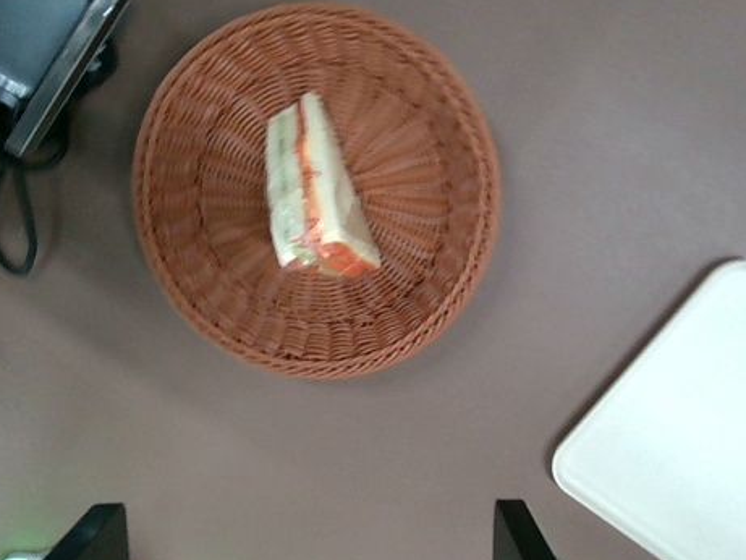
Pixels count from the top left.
Edge to edge, how wide is the basket? -> Just about 0.293 m.
Find the distance between the sandwich seen at x=311, y=193 and the basket seen at x=194, y=101. -> About 0.142 m.
How far into the scene is the sandwich, counting from the camera? -> 0.449 m or so.
